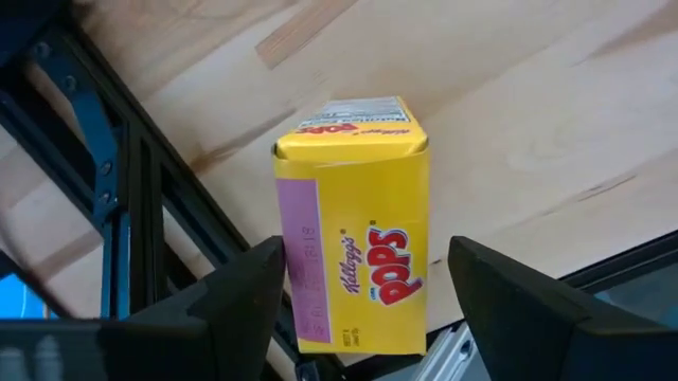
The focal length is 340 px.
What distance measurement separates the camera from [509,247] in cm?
22.9

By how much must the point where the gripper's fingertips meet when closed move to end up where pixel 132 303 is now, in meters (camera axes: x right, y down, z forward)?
(-0.096, 0.026, 0.031)

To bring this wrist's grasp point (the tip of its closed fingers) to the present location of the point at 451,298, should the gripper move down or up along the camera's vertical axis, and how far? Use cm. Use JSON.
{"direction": "down", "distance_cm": 5.7}

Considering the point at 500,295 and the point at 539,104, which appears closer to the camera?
the point at 500,295

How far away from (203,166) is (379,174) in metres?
0.17

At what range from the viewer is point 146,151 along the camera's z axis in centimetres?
18.9

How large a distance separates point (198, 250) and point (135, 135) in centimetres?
8.4

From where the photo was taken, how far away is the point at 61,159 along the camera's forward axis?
7.91 inches

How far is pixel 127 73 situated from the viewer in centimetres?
20.5

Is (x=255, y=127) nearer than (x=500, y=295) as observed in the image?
No

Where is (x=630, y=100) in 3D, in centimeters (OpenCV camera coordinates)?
(16.3, -5.3, 19.1)

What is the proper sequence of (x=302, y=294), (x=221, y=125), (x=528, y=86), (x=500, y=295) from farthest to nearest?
(x=221, y=125) > (x=528, y=86) > (x=302, y=294) > (x=500, y=295)

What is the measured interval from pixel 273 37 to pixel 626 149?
0.22 metres

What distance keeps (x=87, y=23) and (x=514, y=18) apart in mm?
240

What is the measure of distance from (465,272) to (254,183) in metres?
0.16

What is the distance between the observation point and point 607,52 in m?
0.18

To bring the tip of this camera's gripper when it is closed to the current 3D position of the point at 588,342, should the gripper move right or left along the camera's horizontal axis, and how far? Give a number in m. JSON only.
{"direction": "right", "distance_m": 0.030}

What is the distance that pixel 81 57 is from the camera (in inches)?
7.45

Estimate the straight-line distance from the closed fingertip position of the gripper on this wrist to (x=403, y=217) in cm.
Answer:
2.4

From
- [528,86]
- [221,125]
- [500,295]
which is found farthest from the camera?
[221,125]

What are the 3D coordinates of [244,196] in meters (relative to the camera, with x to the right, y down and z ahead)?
(-0.065, 0.002, 0.229)

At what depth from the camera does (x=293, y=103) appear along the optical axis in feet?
0.67

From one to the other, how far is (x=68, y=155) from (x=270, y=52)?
0.447 ft

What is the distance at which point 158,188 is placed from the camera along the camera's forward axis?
0.18 metres

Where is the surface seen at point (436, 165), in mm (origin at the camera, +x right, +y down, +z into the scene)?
(59, -17, 213)

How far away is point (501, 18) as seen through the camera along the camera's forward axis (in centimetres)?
18.2

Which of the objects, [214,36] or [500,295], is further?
[214,36]
